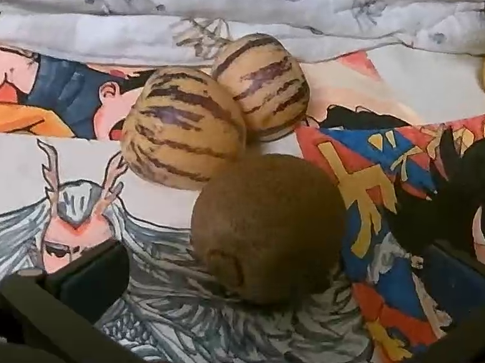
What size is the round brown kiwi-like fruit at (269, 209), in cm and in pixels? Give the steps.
True size ≈ 5.7 cm
Endpoints: (253, 302), (280, 155)
Apparent size = √((280 - 253)² + (302 - 155)²) = 149 px
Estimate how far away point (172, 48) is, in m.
0.242
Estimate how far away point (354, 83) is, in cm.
29.1
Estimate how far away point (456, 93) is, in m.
0.315
